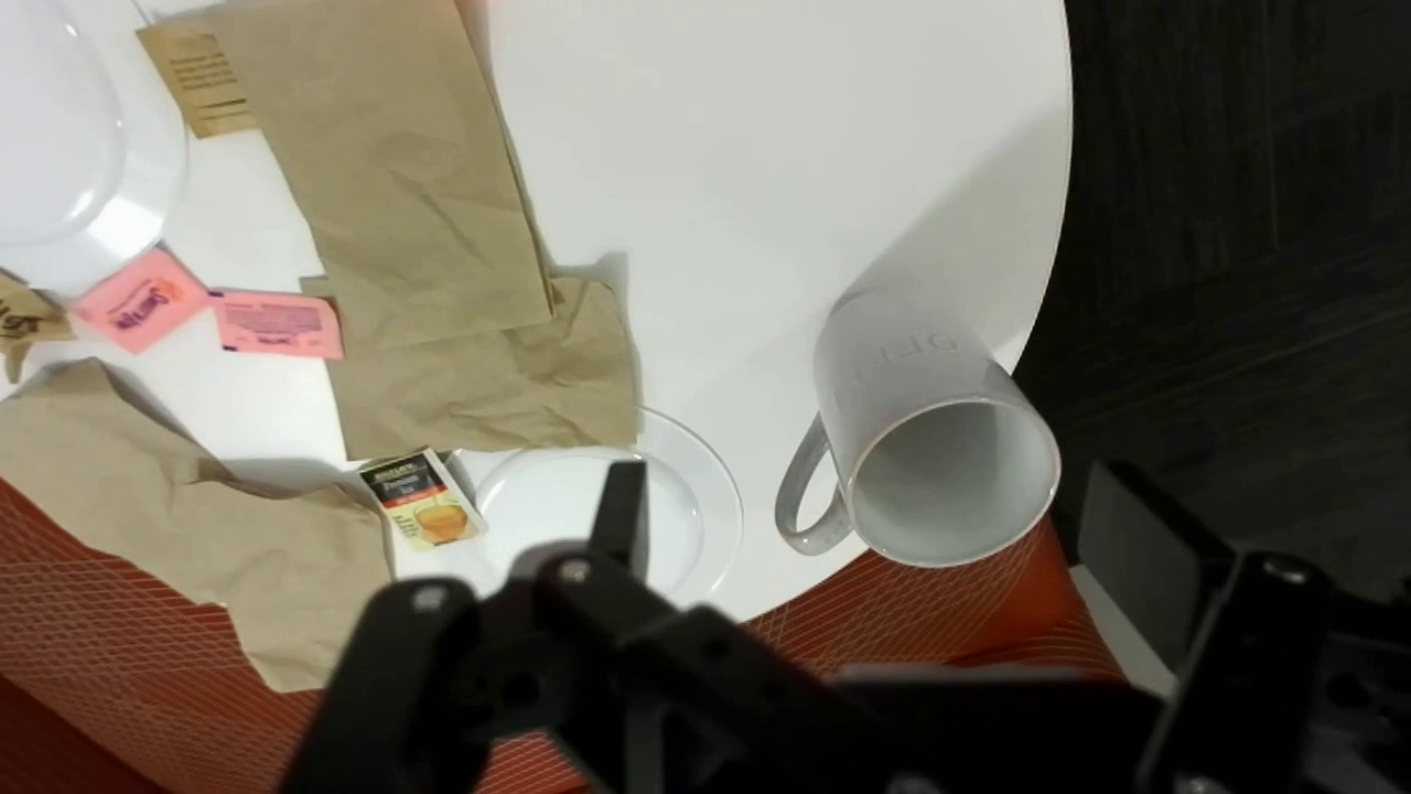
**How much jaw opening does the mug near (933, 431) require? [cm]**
10.6 cm or so.

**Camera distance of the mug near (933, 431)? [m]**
Approximately 0.402 m.

